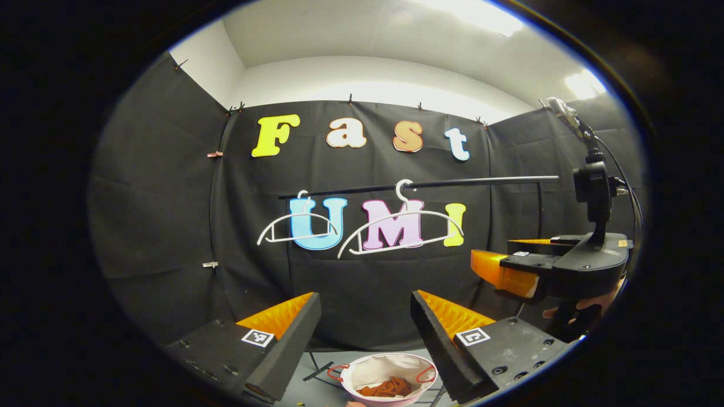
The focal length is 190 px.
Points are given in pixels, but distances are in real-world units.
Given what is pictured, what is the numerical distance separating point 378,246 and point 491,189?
3.177 ft

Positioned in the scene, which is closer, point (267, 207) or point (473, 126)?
point (267, 207)

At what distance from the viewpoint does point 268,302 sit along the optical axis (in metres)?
0.871

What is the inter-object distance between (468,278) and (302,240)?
1.120 metres

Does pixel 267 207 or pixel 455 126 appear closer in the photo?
pixel 267 207

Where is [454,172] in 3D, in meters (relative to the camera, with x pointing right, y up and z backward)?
(0.612, 0.238, -1.120)

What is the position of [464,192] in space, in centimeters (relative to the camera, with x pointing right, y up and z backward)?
(67.2, 8.7, -109.1)

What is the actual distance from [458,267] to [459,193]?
545mm

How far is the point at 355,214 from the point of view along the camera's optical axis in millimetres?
967

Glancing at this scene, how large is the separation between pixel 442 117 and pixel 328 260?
1348 mm

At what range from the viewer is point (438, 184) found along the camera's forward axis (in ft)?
1.451

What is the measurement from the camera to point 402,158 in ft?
3.581

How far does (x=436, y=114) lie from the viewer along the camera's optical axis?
1170mm

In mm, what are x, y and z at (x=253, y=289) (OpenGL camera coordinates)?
(-646, -573, -855)

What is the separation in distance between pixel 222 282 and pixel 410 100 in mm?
1904

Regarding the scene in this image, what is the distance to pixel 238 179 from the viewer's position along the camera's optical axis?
2.910ft

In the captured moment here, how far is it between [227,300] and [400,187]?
1192mm

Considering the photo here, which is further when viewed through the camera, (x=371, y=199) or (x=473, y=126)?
(x=473, y=126)

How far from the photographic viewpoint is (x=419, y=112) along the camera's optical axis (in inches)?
45.26

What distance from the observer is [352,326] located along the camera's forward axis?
0.895 meters

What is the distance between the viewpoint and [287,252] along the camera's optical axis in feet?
2.945
